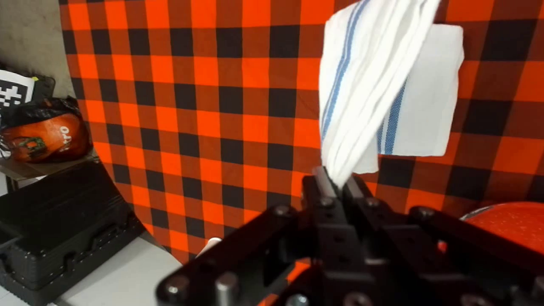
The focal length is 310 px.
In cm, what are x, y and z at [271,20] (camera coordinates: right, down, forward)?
(-0.1, -17.4, 40.8)

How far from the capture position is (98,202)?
4.709 ft

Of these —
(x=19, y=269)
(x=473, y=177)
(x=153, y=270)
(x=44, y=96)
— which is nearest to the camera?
(x=473, y=177)

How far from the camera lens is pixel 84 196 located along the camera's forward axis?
4.762ft

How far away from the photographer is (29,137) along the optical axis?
1.506 m

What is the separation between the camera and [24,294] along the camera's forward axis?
1179mm

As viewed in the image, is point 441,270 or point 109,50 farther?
point 109,50

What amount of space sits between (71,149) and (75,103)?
9.87 inches

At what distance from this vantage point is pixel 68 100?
1.673m

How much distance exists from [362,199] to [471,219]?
31.5 cm

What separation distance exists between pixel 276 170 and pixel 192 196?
178mm

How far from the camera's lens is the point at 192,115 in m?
0.505

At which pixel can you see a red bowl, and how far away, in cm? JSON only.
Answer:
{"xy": [510, 225], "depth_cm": 36.5}

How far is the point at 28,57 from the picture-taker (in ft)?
5.585

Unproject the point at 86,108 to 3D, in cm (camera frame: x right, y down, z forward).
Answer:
(-35.5, -8.6, 59.5)

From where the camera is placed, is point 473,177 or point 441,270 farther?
point 473,177

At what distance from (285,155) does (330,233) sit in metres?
0.365

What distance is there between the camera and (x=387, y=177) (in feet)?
1.376
